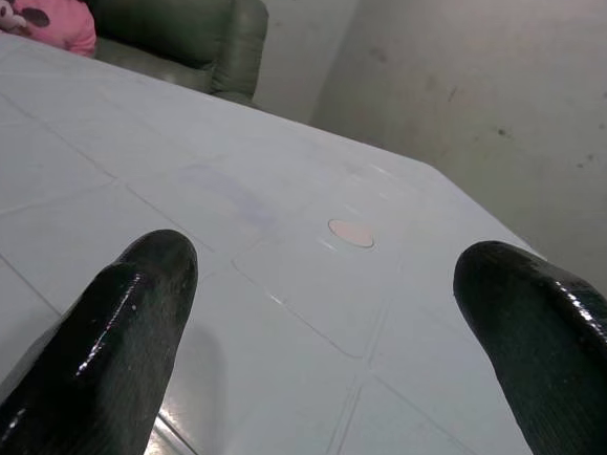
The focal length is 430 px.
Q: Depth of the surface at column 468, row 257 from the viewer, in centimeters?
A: Looks like 9.8cm.
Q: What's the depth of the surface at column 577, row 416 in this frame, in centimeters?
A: Maybe 6.6cm.
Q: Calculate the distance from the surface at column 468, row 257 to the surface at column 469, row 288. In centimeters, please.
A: I'd say 0.7cm.
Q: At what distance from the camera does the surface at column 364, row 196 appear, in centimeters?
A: Roughly 53.2cm from the viewpoint.
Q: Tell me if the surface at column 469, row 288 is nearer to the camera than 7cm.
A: No
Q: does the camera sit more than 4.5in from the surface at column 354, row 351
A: Yes
